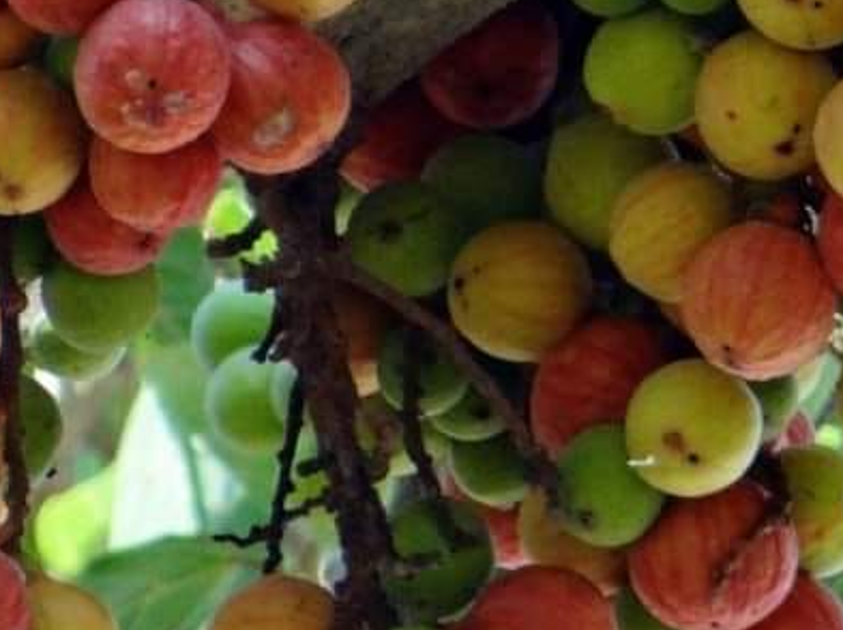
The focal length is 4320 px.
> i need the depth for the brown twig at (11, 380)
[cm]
75.1 cm
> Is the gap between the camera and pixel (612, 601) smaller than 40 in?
Yes
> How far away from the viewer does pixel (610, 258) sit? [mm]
795 mm
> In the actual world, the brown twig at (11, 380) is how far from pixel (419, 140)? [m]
0.118 m
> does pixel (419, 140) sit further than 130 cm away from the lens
No
